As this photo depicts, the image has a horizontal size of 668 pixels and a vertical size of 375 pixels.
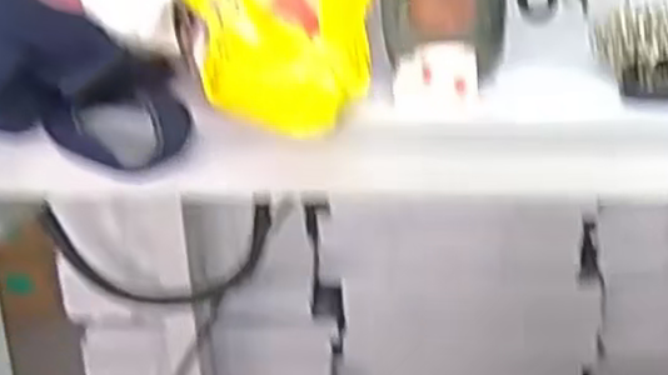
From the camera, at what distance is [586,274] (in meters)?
0.915

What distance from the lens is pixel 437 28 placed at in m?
0.551

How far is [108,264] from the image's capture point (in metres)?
0.938

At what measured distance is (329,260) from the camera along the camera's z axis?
3.079ft

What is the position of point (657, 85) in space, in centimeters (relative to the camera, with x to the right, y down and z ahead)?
(18.3, -5.7, 52.6)

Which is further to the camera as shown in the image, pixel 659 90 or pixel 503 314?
pixel 503 314

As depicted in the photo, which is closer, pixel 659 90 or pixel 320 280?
pixel 659 90

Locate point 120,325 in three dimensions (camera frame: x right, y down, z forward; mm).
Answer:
(-214, 139, 981)

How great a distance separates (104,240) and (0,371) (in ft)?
1.144

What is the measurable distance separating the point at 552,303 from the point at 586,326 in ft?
0.141

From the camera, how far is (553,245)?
905mm

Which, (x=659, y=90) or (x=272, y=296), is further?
(x=272, y=296)

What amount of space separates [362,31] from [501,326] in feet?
1.715

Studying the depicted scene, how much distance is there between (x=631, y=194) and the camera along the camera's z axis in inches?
34.64

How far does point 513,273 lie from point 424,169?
5.61 inches

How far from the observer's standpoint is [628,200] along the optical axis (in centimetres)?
88.4

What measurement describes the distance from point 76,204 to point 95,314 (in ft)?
0.438

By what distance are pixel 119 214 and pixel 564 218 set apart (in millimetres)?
422

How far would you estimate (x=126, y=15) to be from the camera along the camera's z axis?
0.571 m

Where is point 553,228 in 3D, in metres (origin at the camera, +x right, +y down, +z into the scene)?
(0.209, 0.039, 0.896)

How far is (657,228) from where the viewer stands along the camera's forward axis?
91.7 centimetres
